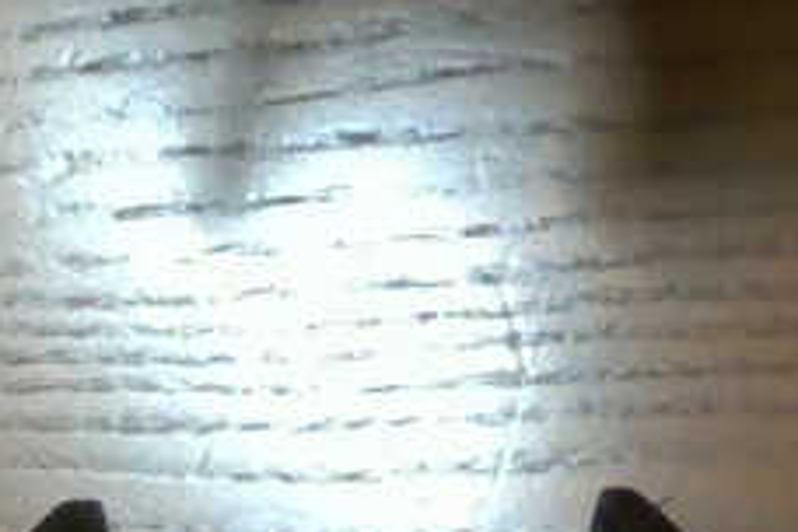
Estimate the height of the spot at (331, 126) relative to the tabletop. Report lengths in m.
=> Its height is 0.000 m.
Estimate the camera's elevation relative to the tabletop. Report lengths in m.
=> It's 0.099 m up.
